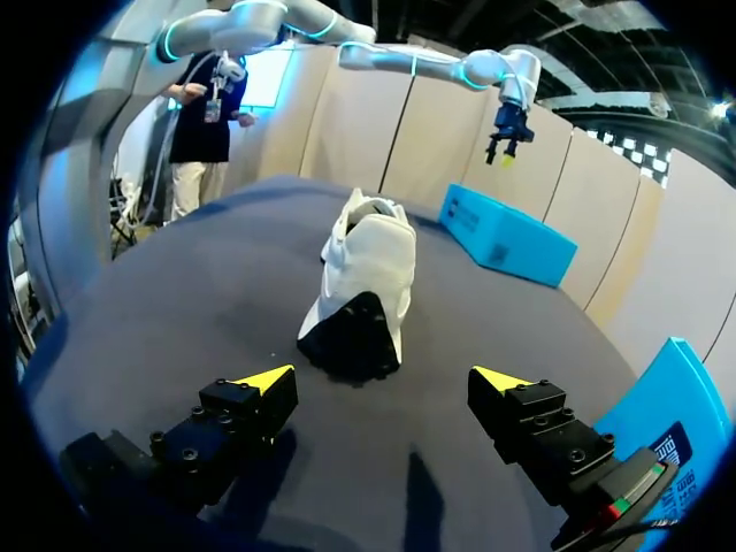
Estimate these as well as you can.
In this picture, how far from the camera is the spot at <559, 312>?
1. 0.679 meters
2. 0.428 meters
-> 2
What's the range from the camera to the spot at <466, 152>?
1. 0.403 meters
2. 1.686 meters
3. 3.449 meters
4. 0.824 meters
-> 2
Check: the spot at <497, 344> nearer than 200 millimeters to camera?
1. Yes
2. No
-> 2
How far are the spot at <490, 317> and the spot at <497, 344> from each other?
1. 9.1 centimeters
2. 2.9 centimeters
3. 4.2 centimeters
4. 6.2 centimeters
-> 4
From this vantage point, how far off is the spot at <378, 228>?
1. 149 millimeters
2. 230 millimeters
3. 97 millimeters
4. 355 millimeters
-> 1
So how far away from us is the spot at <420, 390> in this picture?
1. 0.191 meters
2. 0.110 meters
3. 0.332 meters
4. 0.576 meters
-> 1
